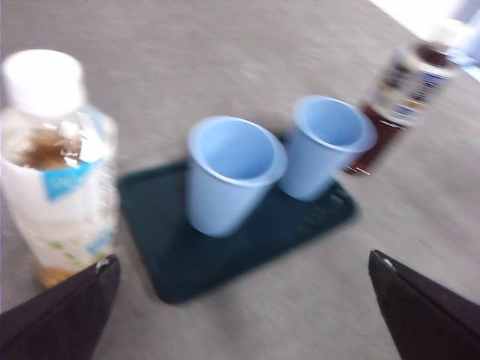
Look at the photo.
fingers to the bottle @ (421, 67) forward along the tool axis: 0.27 metres
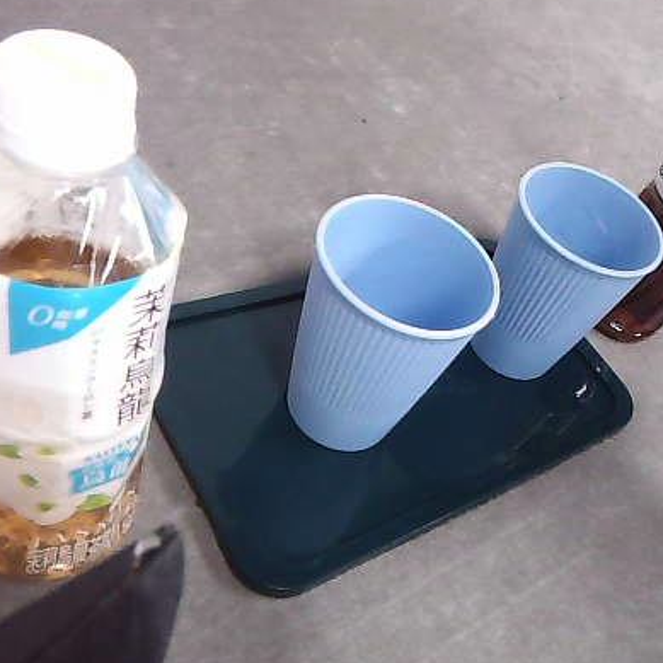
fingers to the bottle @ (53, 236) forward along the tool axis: 0.08 metres
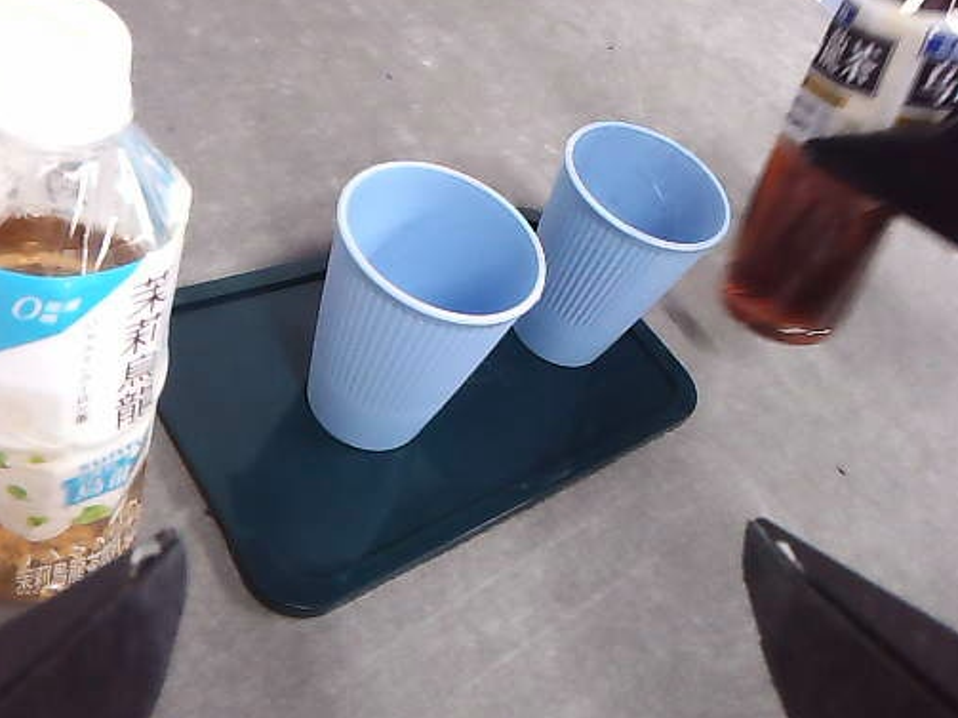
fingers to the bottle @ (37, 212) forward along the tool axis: 0.08 metres
